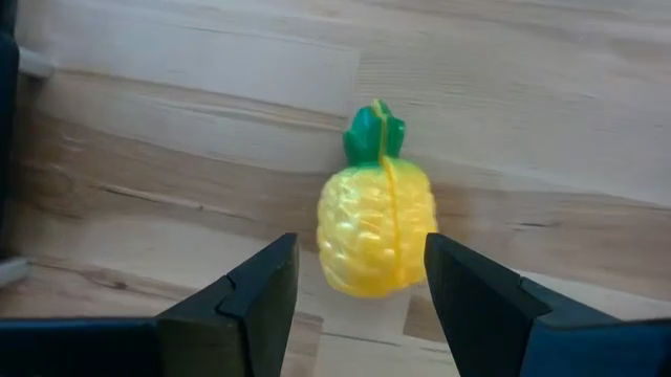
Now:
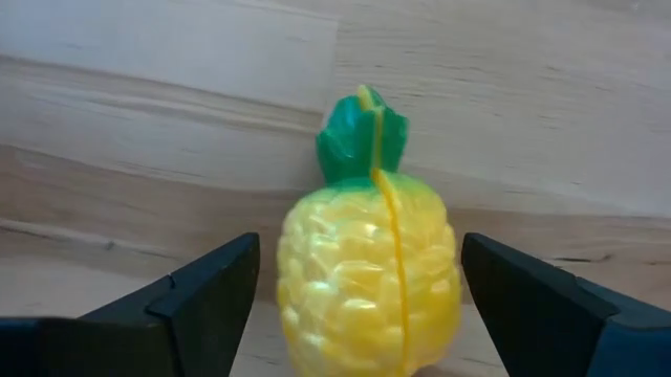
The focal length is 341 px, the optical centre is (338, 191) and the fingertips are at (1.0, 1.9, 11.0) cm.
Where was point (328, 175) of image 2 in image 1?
[350, 159]
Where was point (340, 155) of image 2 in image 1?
[359, 146]
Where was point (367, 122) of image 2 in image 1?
[377, 124]
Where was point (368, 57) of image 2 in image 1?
[380, 77]
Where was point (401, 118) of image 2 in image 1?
[400, 121]
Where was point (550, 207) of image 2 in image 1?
[513, 186]
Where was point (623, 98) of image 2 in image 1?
[573, 107]
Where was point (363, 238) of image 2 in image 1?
[372, 197]
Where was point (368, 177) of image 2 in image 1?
[377, 160]
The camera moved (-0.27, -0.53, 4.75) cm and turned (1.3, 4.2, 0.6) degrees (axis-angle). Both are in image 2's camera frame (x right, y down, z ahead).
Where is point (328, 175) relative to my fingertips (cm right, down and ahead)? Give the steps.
Match in image 1: (350, 159)
Lens distortion: small
Corrected for the turn = (350, 159) rotated by (-1.3, -4.2, -0.6) degrees = (325, 167)
Shift in y = 167 − 175 = -8 px, too small to triangulate
Depth ≈ 9.9 cm
Right of the camera = (x − centre x) × depth ÷ focal length = (328 − 338) × 9.9 ÷ 341 = -0.3 cm
Down from the camera = (y − centre y) × depth ÷ focal length = (175 − 191) × 9.9 ÷ 341 = -0.5 cm
Offset = (right, down, depth) − fingertips = (-0.3, -0.5, 9.9) − (1.0, 1.9, 11.0) = (-1.3, -2.4, -1.1) cm
Between the fingers? no
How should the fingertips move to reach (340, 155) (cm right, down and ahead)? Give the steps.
Match in image 1: (359, 146)
Lens distortion: small
Corrected for the turn = (359, 146) rotated by (-1.3, -4.2, -0.6) degrees = (334, 154)
Shift in x = 334 − 340 = -6 px, too small to triangulate
Depth ≈ 9.4 cm
Right of the camera = (x − centre x) × depth ÷ focal length = (340 − 338) × 9.4 ÷ 341 = 0.1 cm
Down from the camera = (y − centre y) × depth ÷ focal length = (155 − 191) × 9.4 ÷ 341 = -1.0 cm
Offset = (right, down, depth) − fingertips = (0.1, -1.0, 9.4) − (1.0, 1.9, 11.0) = (-0.9, -2.9, -1.6) cm
Between the fingers? no
